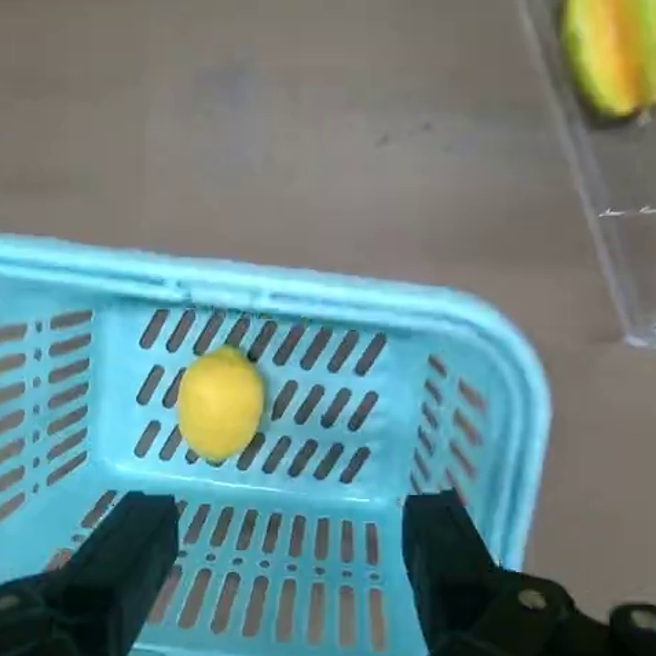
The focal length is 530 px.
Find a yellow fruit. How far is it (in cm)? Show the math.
Position in the image: (222, 405)
Edge pixels: (197, 357), (244, 451)
Apparent size = sqrt((244 - 197)**2 + (451 - 357)**2) = 105 px
True size ~ 7.8 cm
Depth = focal length * true size / apparent size = 530 * 7.8 / 105 = 39.4 cm
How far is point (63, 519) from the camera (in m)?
0.377
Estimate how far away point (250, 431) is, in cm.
39.6
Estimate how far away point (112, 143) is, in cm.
40.5
